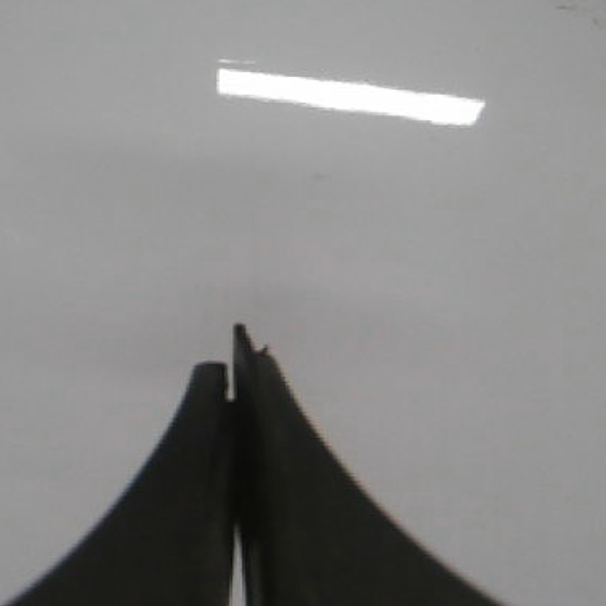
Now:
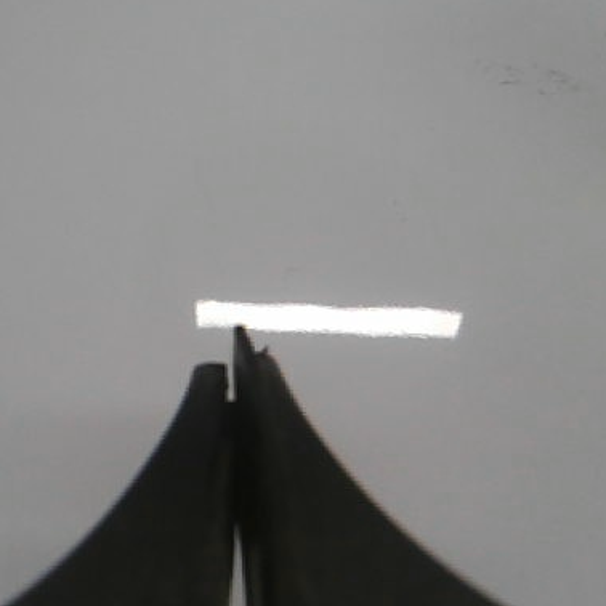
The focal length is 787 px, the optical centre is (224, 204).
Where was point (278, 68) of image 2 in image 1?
out of view
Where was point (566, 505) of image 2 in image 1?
[538, 404]
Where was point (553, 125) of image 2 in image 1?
[601, 57]
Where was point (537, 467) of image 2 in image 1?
[519, 371]
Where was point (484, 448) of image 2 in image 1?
[475, 351]
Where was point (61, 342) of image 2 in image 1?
[103, 225]
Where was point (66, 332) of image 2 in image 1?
[107, 216]
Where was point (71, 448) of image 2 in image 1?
[109, 317]
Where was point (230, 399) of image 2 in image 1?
on the gripper
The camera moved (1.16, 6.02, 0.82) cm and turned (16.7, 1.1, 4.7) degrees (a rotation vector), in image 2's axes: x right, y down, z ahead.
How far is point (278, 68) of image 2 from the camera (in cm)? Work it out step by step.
Match in image 1: out of view, so can't triangulate
Estimated depth ≈ 35.8 cm
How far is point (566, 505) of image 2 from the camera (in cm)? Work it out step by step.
Match in image 1: (538, 404)
Lens distortion: small
Without the rotation = (538, 404) rotated by (-16.7, -1.1, -4.7) degrees = (585, 642)
Shift in y = 642 - 505 = 137 px
Pixels from centre = 642 - 204 = 438 px
Depth = (focal length * move down - pixels from centre * move ahead) / shift = (787 * 6.02 - 438 * 0.82) / 137 = (4737.74 - 359.16) / 137 = 4378.58 / 137 = 32.0 cm
